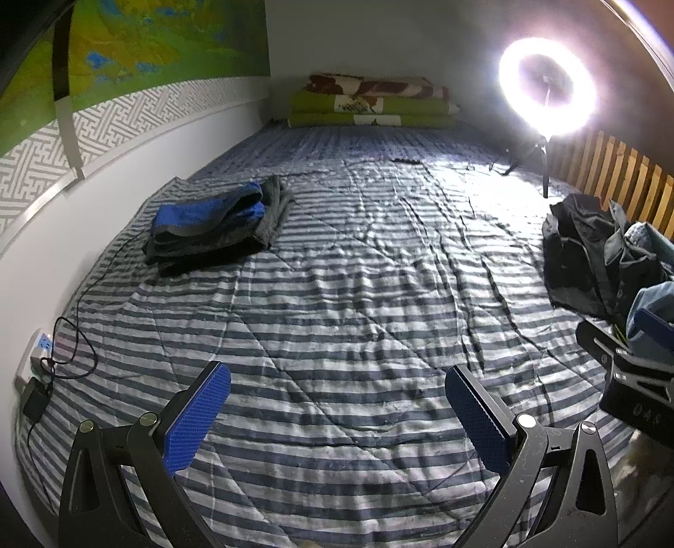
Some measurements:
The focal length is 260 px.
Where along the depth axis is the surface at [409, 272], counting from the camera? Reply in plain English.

It's 33.8 cm away.

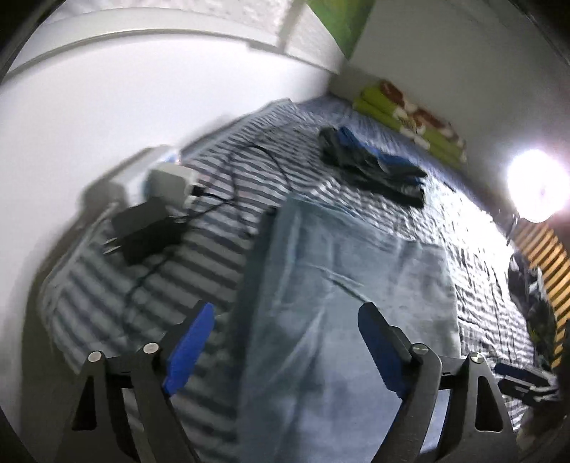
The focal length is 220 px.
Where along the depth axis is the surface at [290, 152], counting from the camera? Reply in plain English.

It's 41.4 cm away.

